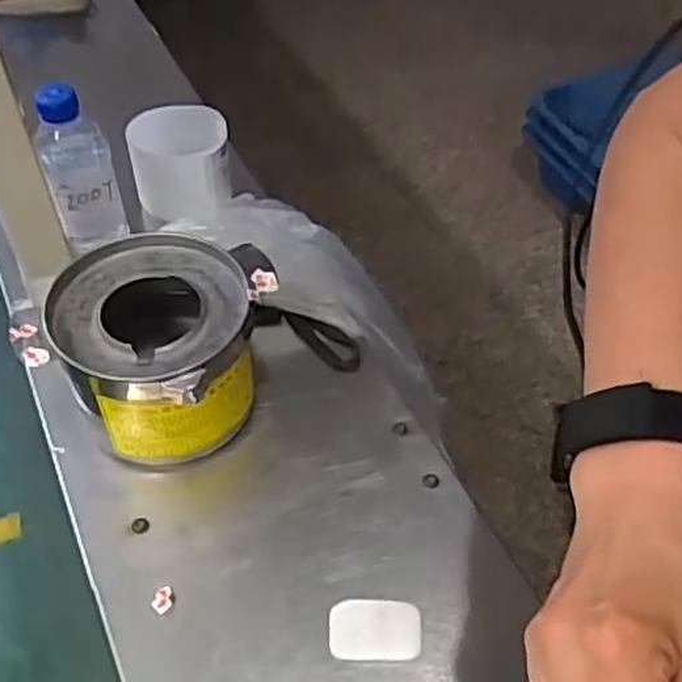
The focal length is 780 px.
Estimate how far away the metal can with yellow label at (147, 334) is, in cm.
59.5
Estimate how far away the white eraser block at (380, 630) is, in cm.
51.3
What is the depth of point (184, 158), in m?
0.720
